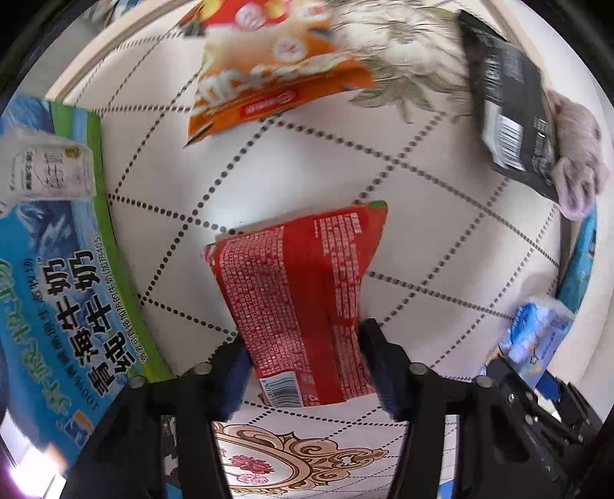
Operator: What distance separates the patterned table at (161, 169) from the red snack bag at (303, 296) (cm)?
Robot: 7.2 centimeters
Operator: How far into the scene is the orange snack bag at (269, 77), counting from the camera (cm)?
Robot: 6.3 centimeters
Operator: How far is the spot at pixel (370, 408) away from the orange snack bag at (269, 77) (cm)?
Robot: 15.1 centimeters
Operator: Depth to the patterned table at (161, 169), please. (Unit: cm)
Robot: 7.1 centimeters
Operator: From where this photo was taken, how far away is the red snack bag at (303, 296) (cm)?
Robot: 8.3 centimeters
